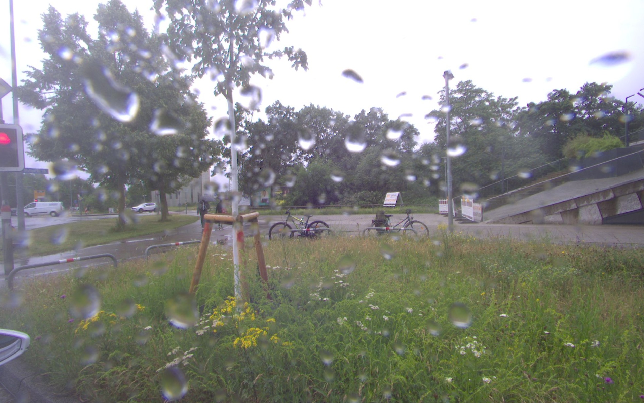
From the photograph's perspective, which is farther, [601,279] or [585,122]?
[585,122]

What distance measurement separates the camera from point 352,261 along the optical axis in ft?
19.2

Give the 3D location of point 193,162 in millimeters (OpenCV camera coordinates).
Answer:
(-9919, -2881, 25663)

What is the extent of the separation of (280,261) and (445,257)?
10.1 ft

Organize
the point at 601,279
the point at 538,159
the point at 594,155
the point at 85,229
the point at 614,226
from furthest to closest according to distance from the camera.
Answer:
the point at 538,159
the point at 85,229
the point at 594,155
the point at 614,226
the point at 601,279

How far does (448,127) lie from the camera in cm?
856

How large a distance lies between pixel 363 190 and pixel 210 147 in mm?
20898

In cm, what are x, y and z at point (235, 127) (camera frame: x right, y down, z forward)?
(-89, -73, 341)

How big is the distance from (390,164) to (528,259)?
121ft

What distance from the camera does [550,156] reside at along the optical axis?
35794 millimetres

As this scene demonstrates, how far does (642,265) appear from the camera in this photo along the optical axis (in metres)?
4.78

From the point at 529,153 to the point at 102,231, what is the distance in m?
38.4

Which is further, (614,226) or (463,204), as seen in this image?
(463,204)

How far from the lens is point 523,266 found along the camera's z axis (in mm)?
4857

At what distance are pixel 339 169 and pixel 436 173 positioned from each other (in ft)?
44.7

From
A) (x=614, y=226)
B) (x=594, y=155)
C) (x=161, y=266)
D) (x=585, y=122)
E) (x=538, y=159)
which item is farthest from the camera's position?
(x=585, y=122)

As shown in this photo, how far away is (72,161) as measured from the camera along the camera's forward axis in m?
17.9

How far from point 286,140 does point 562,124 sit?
33892 mm

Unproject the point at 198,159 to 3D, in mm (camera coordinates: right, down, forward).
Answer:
(-10461, -3471, 28157)

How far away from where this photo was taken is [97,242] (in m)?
12.4

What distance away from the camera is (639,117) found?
35.0 m

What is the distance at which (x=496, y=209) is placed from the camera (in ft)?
62.1

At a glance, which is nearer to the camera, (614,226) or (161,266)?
(161,266)
